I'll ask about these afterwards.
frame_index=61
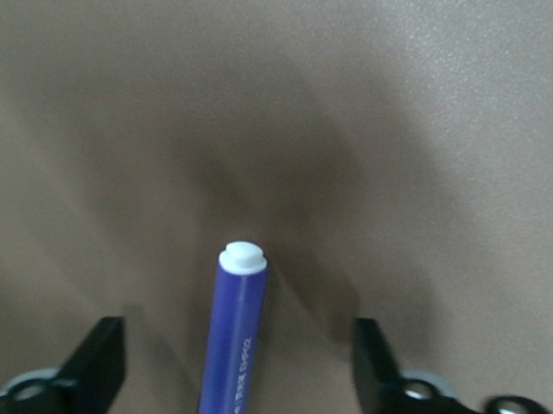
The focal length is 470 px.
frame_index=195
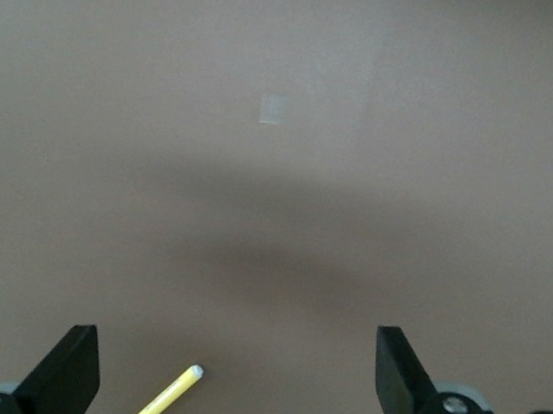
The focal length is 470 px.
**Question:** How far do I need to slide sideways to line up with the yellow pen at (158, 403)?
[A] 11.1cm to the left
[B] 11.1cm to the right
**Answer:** [A]

